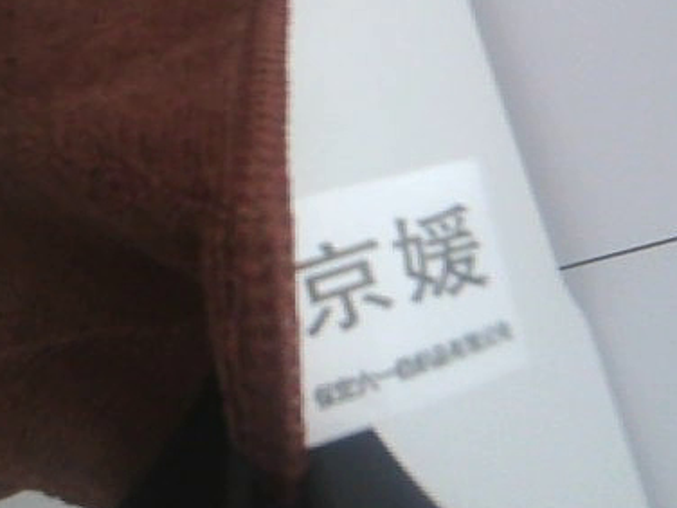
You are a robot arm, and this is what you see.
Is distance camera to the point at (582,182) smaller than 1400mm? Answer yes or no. Yes
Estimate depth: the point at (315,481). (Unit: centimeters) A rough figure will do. About 9cm from the camera.
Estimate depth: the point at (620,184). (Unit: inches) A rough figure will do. Roughly 25in from the viewpoint.
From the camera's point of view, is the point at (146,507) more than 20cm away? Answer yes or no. No
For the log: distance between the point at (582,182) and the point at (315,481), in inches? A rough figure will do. Straight line: 23in.
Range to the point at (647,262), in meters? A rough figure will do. The point at (647,262) sits about 0.65m away.
